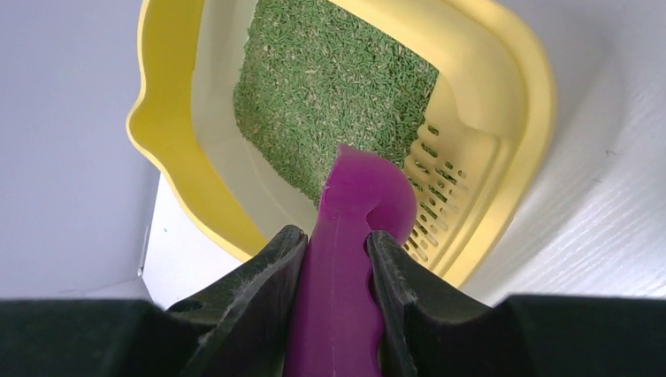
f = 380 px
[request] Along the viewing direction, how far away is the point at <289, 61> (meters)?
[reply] Looks like 0.408 meters.
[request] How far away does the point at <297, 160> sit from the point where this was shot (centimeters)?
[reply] It's roughly 43.9 centimeters from the lens.
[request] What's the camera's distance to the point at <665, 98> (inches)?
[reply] It's about 8.2 inches away.
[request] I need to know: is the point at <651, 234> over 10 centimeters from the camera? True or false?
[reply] true
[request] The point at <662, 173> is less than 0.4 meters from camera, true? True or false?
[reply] true
